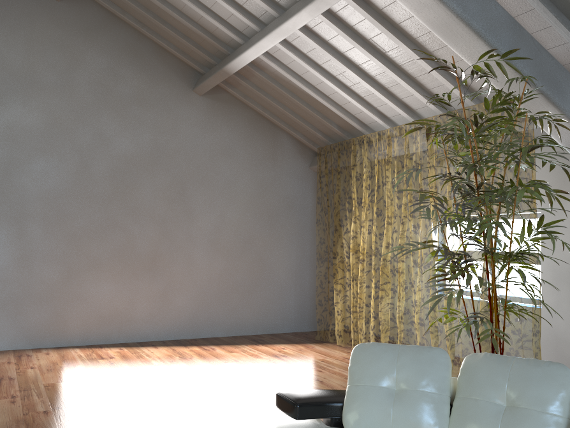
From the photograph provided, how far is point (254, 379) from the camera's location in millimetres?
5232

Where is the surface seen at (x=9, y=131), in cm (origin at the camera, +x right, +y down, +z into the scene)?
(-314, -94, 645)

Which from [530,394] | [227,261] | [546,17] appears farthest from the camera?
[227,261]

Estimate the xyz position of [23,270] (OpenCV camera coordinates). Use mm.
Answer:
(-2985, 647, 6467)

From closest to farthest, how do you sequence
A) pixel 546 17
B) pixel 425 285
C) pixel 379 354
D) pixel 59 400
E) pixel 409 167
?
pixel 379 354, pixel 546 17, pixel 59 400, pixel 425 285, pixel 409 167

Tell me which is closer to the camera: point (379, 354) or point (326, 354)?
point (379, 354)

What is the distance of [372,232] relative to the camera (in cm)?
1684

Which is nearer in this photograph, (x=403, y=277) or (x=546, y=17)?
(x=546, y=17)

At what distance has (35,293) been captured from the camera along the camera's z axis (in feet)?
21.4

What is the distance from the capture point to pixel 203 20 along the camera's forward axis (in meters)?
6.22

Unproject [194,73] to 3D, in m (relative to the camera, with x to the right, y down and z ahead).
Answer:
(-1.20, -1.87, 7.49)

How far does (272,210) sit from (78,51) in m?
3.20

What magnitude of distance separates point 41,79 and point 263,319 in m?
4.14

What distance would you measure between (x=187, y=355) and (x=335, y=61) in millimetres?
3530

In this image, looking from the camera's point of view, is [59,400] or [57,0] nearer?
[59,400]

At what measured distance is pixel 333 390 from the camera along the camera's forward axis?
9.46 feet

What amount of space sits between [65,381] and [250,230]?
3.36 meters

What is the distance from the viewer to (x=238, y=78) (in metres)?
7.01

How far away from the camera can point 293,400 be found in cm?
272

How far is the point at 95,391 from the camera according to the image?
4717 millimetres

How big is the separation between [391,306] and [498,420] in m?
13.5

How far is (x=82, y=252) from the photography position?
677 centimetres

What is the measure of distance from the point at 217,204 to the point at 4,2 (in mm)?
3434
